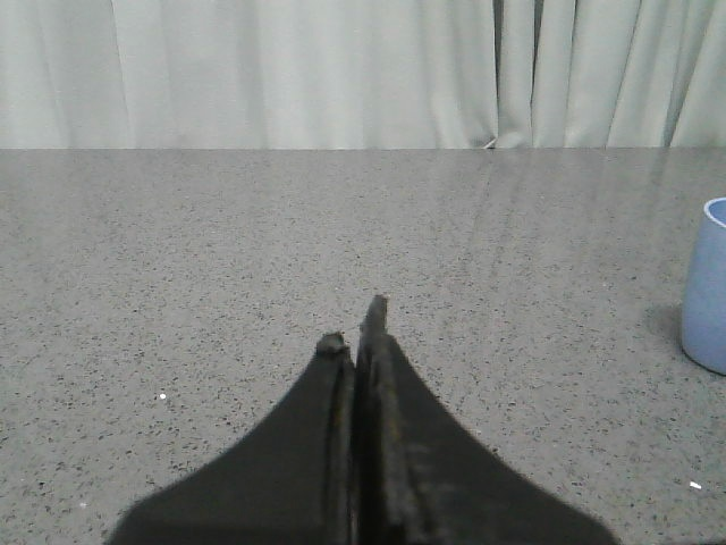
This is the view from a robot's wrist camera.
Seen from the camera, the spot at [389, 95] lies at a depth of seven hundred ninety-eight millimetres.
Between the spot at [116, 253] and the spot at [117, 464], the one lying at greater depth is the spot at [116, 253].
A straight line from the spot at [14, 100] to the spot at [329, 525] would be eight hundred fifty-two millimetres long.
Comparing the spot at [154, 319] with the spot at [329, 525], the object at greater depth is the spot at [154, 319].
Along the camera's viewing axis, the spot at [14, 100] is seven hundred forty-seven millimetres out.
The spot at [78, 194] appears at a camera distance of six hundred thirty-six millimetres.
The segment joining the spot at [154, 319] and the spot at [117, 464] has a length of one hundred thirty-nine millimetres.
